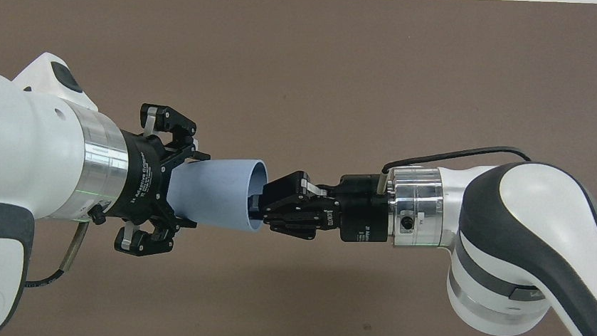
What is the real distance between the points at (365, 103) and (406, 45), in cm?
13.1
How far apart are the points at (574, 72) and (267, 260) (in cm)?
65.1
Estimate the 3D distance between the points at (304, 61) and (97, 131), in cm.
61.2
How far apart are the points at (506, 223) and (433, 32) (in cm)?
63.1
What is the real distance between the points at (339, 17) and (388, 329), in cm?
56.5
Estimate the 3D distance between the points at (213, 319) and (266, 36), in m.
0.518
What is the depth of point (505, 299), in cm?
41.1
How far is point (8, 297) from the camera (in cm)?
29.3
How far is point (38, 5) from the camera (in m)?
0.883
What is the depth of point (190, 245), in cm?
84.7
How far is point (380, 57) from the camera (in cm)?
88.0
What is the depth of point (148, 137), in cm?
43.3
